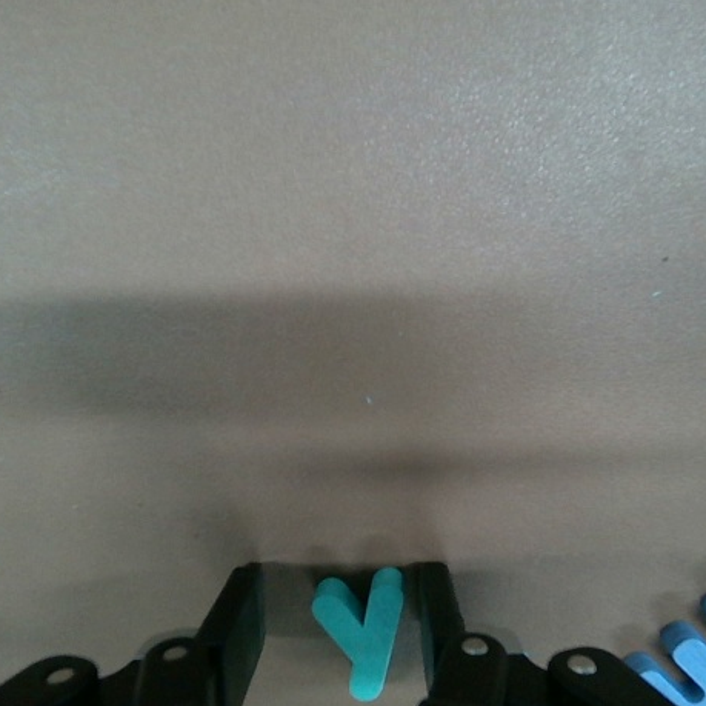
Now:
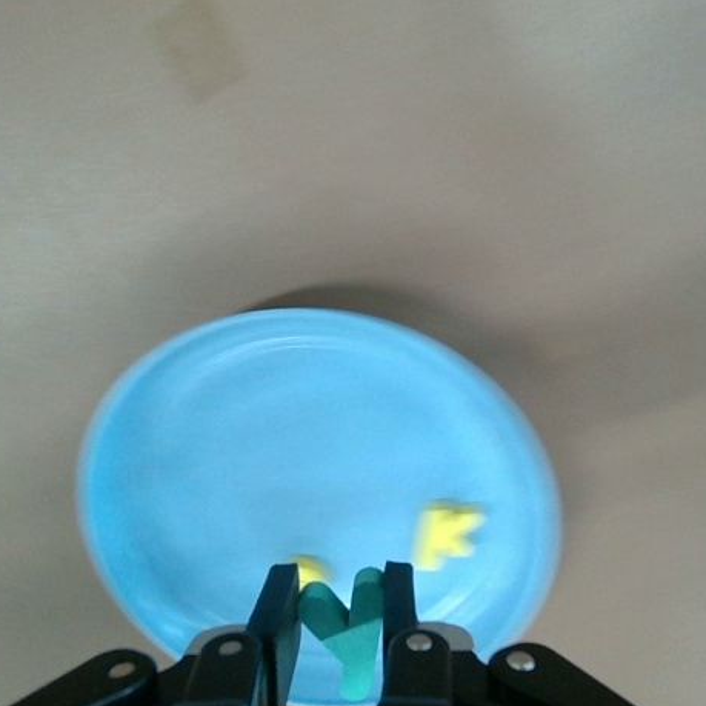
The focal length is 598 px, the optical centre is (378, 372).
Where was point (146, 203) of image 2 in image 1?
out of view
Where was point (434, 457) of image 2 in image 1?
out of view
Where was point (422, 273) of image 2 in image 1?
out of view
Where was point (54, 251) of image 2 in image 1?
out of view
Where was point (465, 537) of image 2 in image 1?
out of view
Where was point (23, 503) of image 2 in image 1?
out of view
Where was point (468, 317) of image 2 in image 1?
out of view
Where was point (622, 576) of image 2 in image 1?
out of view
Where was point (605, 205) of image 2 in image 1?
out of view
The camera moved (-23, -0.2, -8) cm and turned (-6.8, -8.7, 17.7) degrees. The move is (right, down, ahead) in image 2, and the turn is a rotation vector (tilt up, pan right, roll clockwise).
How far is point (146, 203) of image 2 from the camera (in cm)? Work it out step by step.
In image 1: out of view, so can't triangulate
Estimated depth ≈ 23.0 cm
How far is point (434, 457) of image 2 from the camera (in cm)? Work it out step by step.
In image 1: out of view, so can't triangulate
Estimated depth ≈ 25.4 cm
